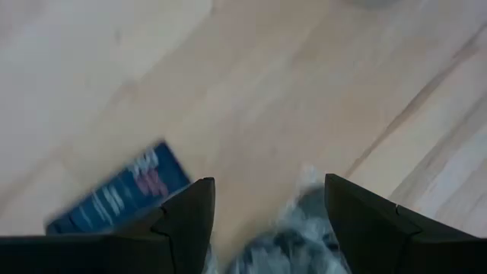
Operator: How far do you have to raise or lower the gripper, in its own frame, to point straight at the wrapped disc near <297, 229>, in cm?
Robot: 9.3 centimetres down.
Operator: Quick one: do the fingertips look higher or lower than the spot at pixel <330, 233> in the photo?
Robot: The fingertips are higher in the photo.
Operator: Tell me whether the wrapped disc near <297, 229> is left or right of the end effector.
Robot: Should be right.
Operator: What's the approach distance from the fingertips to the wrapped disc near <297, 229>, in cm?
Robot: That'd be 8.0 centimetres.
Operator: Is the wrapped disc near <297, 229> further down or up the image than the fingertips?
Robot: The wrapped disc near <297, 229> is further down in the image.
